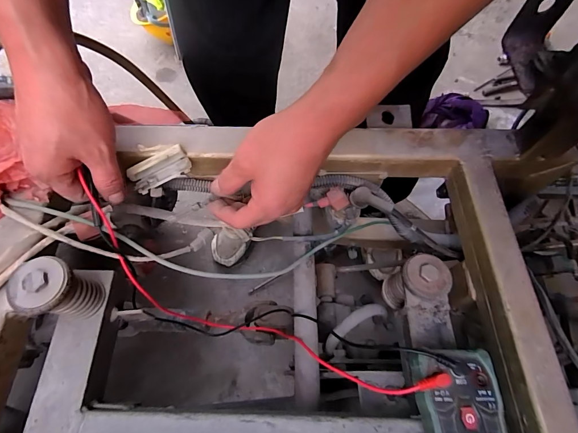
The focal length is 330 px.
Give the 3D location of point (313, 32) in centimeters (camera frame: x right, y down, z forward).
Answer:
(8.2, -63.4, 112.6)

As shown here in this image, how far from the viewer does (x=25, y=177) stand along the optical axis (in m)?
0.28

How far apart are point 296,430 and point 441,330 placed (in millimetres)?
150

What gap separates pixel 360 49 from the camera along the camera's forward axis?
225 millimetres

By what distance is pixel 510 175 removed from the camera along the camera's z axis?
361mm

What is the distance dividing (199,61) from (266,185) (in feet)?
0.93

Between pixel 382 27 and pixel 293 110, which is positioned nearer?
pixel 382 27

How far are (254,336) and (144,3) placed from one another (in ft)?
3.50

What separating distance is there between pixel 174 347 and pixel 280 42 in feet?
2.01

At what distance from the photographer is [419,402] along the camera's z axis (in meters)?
0.25

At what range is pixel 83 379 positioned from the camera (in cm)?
26.5

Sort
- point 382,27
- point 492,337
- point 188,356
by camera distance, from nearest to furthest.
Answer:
point 382,27 → point 492,337 → point 188,356

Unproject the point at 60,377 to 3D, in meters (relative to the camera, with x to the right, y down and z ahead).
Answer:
(-0.192, 0.135, 0.263)

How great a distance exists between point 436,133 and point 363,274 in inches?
17.99

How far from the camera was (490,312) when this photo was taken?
28.1cm

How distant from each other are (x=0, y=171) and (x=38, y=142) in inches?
2.67

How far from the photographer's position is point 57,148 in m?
0.24

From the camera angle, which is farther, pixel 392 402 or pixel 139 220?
pixel 139 220

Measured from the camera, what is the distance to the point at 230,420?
0.840ft

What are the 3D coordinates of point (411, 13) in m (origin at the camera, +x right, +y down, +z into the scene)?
(0.075, -0.125, 0.204)

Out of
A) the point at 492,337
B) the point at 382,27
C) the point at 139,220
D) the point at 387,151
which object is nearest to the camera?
the point at 382,27

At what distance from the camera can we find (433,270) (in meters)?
0.31

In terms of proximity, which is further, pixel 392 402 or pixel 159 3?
pixel 159 3
